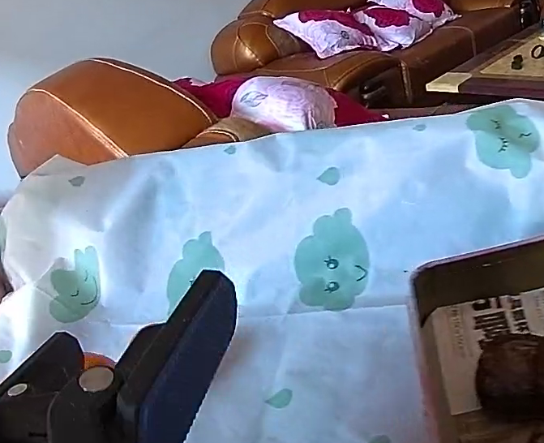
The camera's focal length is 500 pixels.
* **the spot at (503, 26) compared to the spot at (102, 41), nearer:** The spot at (102, 41).
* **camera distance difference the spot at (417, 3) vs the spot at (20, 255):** 239cm.
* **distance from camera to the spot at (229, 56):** 254cm.
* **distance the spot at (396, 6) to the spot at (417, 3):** 18cm.
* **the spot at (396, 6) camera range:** 269cm.
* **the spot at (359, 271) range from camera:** 28cm.
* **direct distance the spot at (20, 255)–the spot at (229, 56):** 235cm.
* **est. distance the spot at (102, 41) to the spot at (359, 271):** 236cm.
